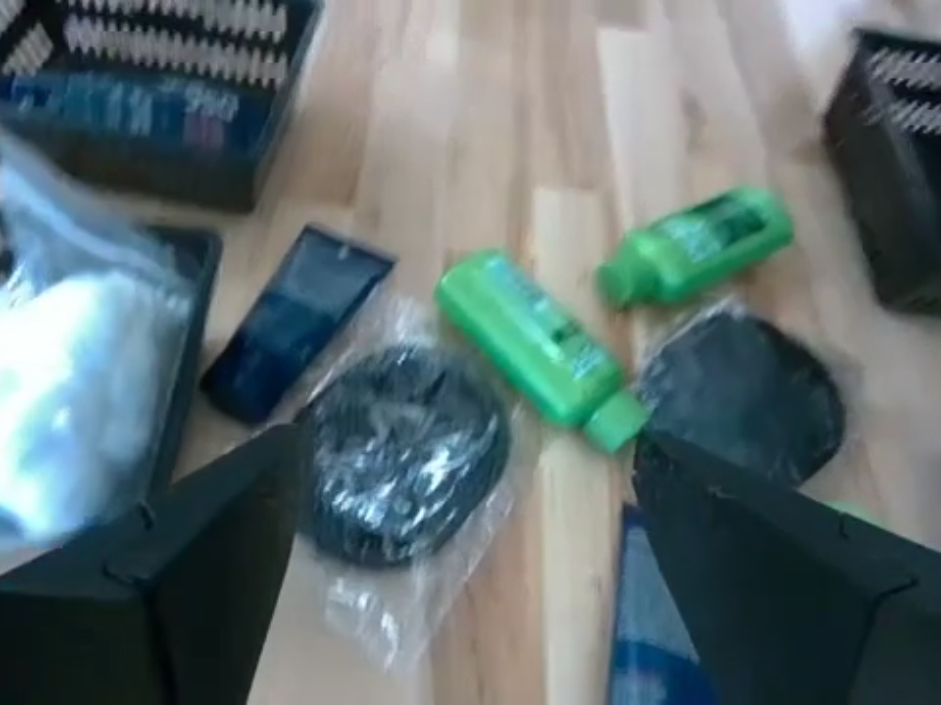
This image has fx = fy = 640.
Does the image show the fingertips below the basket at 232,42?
Yes
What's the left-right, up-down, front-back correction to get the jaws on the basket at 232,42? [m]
Left: 0.101 metres; up: 0.096 metres; forward: 0.252 metres
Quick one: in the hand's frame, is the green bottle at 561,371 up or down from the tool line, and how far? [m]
Down: 0.032 metres
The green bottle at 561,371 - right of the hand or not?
Yes
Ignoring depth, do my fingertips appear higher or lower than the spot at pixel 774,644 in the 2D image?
Higher
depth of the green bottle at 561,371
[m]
0.243 metres
